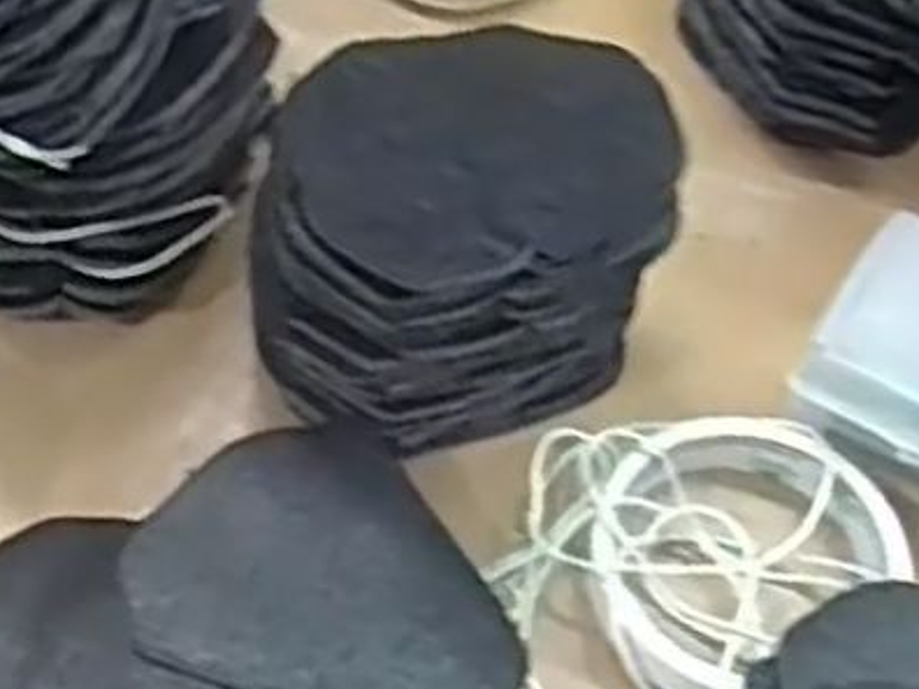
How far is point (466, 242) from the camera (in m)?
0.428
